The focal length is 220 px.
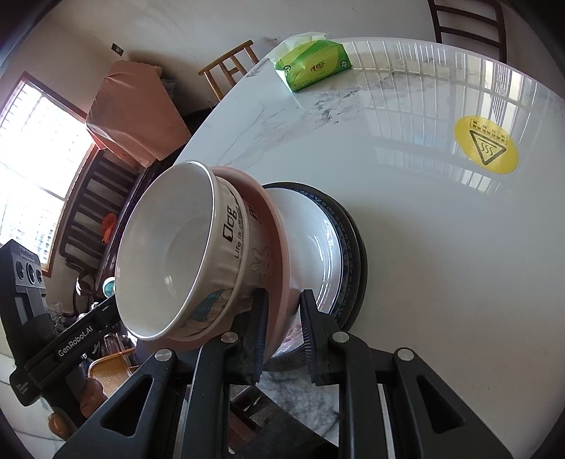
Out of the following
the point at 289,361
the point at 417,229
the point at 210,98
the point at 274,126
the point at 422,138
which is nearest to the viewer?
the point at 289,361

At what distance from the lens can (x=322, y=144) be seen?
269mm

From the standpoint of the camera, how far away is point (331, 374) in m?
0.064

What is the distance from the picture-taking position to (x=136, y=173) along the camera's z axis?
206.6cm

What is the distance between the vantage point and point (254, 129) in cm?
35.8

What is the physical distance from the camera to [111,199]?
1.944 meters

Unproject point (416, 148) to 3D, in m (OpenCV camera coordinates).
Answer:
(0.158, -0.107, 0.202)

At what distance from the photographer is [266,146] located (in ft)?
1.057

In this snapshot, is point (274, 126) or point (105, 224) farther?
point (105, 224)

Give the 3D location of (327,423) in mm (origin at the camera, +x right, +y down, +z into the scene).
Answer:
(44, 179, 153)

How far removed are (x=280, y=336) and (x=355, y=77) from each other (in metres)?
0.407

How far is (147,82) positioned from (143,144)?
2.029 ft

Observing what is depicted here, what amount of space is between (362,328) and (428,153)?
0.670 ft

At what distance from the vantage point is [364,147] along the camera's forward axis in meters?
0.236

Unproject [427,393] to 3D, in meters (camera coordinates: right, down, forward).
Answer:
(0.048, 0.051, 0.046)

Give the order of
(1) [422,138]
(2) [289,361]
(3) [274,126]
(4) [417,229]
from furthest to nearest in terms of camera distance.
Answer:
(3) [274,126] > (1) [422,138] > (4) [417,229] > (2) [289,361]

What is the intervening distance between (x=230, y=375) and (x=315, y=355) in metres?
0.031

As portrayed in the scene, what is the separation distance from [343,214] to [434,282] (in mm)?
106

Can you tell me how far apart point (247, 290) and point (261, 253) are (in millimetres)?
21

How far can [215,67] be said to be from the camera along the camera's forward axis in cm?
107.1

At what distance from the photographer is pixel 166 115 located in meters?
1.565

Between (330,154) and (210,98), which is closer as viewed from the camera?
(330,154)

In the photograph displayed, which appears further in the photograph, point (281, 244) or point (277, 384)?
point (277, 384)
